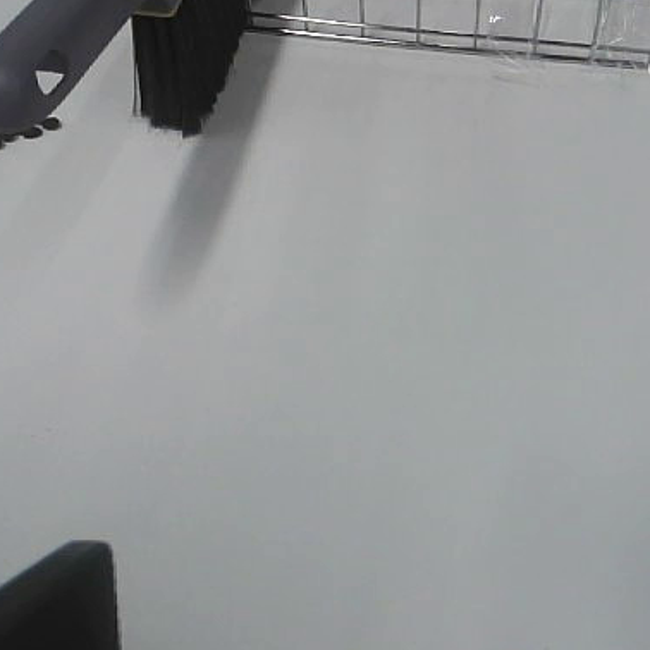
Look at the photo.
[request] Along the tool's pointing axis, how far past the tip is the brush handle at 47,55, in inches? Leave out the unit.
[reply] 10.5
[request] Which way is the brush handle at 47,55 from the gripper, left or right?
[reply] left
